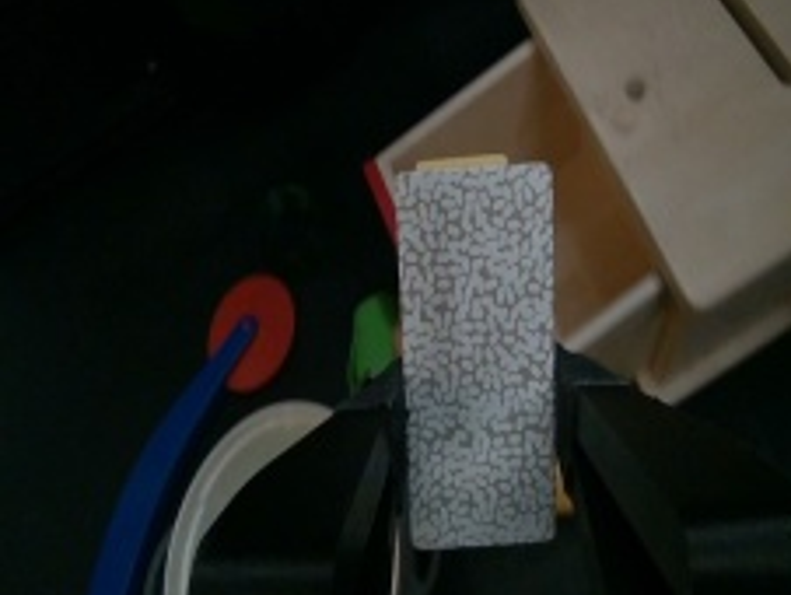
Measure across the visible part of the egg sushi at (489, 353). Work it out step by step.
True size ≈ 3.2 cm
Edges: (404, 356), (554, 352)
Apparent size = √((554 − 404)² + (356 − 352)²) = 150 px
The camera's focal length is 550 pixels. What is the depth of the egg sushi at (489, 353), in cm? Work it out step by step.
Depth = focal length × true size / apparent size = 550 × 3.2 / 150 = 11.7 cm
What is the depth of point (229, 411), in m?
0.34
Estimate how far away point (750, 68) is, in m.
0.23
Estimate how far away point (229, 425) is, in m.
0.34
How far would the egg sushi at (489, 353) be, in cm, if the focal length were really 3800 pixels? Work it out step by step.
Depth = focal length × true size / apparent size = 3800 × 3.2 / 150 = 81.1 cm
